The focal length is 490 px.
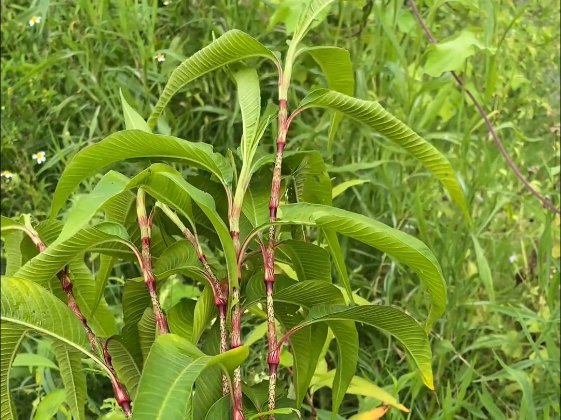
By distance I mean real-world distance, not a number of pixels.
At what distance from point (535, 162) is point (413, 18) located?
1.91 feet

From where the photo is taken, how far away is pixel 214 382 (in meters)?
0.35

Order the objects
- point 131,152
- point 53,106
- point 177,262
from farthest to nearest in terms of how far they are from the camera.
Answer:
point 53,106 > point 177,262 > point 131,152

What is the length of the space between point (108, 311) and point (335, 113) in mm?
264

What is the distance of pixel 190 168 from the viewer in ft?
2.99

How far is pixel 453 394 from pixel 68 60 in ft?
3.33

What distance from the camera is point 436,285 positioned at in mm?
330

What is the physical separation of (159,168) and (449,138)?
718 millimetres

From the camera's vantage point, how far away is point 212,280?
1.17 ft

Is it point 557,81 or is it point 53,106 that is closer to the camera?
point 53,106

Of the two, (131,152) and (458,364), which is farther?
(458,364)

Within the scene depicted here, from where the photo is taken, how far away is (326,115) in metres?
0.91

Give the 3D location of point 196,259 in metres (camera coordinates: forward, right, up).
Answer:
(0.37, -0.06, -0.04)

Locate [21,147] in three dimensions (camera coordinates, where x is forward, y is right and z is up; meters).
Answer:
(1.10, -0.58, 0.14)

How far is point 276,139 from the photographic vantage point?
381mm

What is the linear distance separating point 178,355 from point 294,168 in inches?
7.4

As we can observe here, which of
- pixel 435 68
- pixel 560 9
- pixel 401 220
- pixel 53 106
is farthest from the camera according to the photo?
pixel 560 9

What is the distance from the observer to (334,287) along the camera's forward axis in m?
0.38

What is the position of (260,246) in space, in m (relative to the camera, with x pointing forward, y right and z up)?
(0.37, -0.02, -0.03)

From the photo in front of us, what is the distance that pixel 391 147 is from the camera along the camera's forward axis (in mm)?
835

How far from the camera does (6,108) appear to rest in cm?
111

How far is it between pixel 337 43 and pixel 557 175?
0.57 metres
